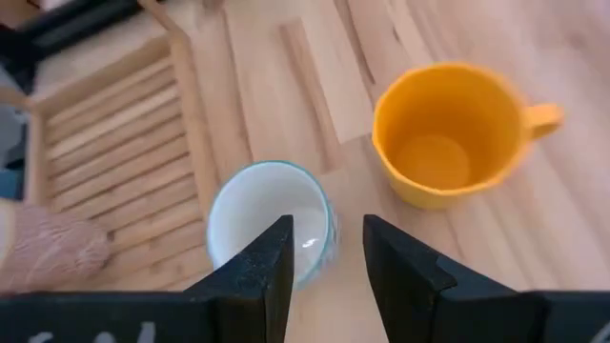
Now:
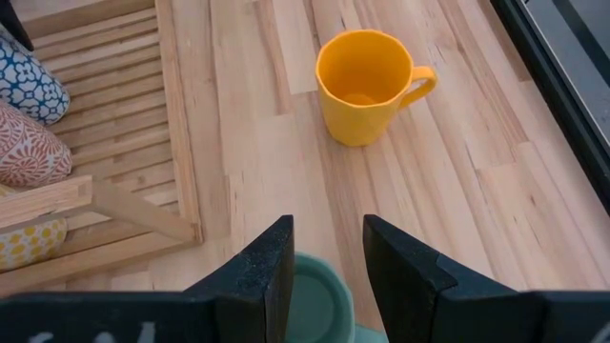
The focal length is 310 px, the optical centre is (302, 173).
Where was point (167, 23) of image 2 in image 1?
[185, 72]
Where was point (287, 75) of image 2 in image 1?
[331, 117]
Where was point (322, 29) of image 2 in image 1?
[369, 48]
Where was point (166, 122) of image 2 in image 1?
[197, 194]
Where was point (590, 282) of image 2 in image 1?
out of view
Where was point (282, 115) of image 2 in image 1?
[331, 173]
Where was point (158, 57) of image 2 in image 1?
[181, 114]
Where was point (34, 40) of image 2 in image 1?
[65, 111]
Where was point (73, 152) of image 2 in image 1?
[110, 237]
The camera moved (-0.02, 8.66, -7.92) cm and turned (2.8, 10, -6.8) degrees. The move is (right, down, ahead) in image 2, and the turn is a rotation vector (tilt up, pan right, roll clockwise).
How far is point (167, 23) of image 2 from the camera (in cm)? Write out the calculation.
In image 1: (185, 72)
Lens distortion: small
Without the rotation = (185, 72) rotated by (-2.8, -10, 6.8) degrees = (134, 64)
Disparity in y = 64 - 23 = 41 px
Pixels from centre = 64 - 173 = -109 px
Depth = (focal length * move down - pixels from centre * move ahead) / disparity = (310 * 8.66 - (-109) * (-7.92)) / 41 = (2684.6 - 863.28) / 41 = 1821.32 / 41 = 44.4 cm
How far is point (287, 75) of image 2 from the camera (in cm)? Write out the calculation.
In image 1: (331, 117)
Lens distortion: small
Without the rotation = (331, 117) rotated by (-2.8, -10, 6.8) degrees = (282, 133)
Disparity in y = 133 - 75 = 58 px
Pixels from centre = 133 - 173 = -40 px
Depth = (focal length * move down - pixels from centre * move ahead) / disparity = (310 * 8.66 - (-40) * (-7.92)) / 58 = (2684.6 - 316.8) / 58 = 2367.8 / 58 = 40.8 cm
